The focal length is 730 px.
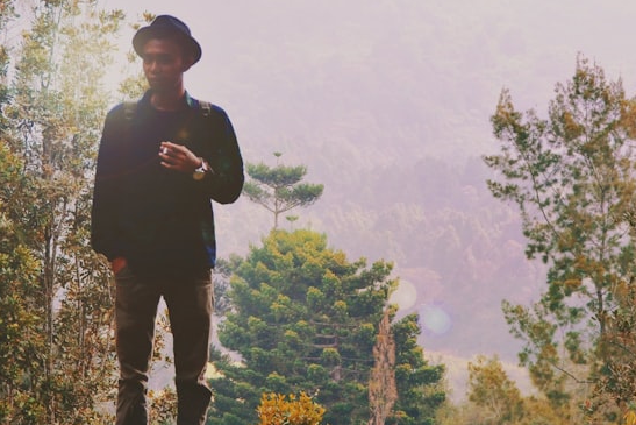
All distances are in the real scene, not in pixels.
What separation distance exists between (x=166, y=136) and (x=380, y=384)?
20.1 metres

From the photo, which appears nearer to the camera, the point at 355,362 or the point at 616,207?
the point at 616,207

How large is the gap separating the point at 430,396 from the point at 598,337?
11129 millimetres

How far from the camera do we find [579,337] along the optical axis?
762 inches

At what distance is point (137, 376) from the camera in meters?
3.88

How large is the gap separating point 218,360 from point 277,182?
1187 cm

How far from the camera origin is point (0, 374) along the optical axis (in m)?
7.34

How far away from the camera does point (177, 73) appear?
152 inches

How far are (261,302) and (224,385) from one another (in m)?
4.27

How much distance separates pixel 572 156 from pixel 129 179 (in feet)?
55.4

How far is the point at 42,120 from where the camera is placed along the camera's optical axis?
8949mm

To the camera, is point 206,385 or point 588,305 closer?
point 206,385

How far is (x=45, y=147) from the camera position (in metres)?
8.97

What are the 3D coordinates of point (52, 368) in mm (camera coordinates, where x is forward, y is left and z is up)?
(8247, 3057, -1797)

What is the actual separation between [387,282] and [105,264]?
23703 mm

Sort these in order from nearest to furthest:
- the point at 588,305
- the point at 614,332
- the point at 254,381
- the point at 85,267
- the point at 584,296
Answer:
the point at 85,267, the point at 614,332, the point at 588,305, the point at 584,296, the point at 254,381

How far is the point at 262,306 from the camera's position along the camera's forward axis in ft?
106

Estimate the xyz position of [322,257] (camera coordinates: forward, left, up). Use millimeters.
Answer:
(31630, -132, -1913)

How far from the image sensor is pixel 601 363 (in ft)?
58.1

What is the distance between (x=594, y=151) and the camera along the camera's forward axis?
60.8ft

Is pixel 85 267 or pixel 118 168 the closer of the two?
pixel 118 168

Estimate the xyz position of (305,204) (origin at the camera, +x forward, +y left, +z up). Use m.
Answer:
(40.62, 0.78, 0.47)

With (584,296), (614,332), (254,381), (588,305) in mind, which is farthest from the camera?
(254,381)
